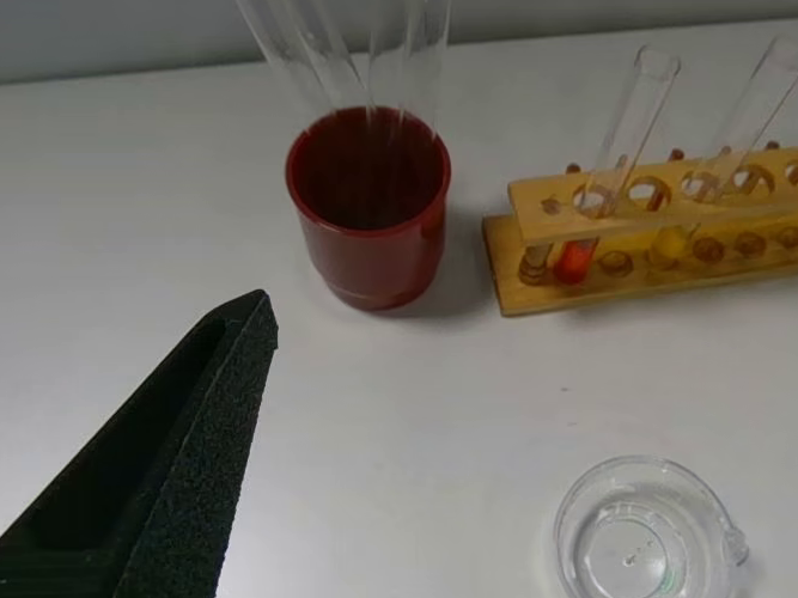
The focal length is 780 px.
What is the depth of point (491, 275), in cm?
46.8
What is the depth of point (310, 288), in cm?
45.4
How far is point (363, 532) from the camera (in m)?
0.398
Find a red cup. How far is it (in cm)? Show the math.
Location: (367, 177)
Opposite edges: (368, 111), (368, 309)
Span in the image = 309 - 111 = 198 px
Physical span: about 10.7 cm
Depth = focal length * physical span / span in the image = 780 * 10.7 / 198 = 42.2 cm
